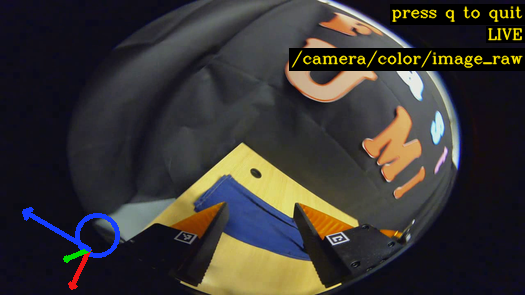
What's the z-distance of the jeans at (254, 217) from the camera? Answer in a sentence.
Looking through the camera, the jeans at (254, 217) is about 37.6 cm away.
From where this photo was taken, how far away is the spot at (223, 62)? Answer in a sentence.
From the lens, the spot at (223, 62) is about 41.7 cm away.
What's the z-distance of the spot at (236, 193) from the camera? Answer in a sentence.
Seen from the camera, the spot at (236, 193) lies at a depth of 42.1 cm.
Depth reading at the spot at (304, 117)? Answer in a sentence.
The range from the camera to the spot at (304, 117) is 51.9 cm.
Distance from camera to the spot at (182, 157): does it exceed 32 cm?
yep
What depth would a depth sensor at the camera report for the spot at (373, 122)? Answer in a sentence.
Along the camera's viewing axis, the spot at (373, 122) is 40.2 cm out.
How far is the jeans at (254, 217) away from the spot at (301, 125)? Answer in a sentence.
The distance separating the jeans at (254, 217) and the spot at (301, 125) is roughly 44.9 cm.
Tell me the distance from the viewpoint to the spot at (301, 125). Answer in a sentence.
The depth of the spot at (301, 125) is 54.0 cm.
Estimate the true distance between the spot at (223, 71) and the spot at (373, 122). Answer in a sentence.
The straight-line distance between the spot at (223, 71) and the spot at (373, 122) is 68.3 cm.
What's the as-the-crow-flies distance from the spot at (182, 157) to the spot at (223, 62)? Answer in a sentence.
The direct distance between the spot at (182, 157) and the spot at (223, 62) works out to 54.7 cm.
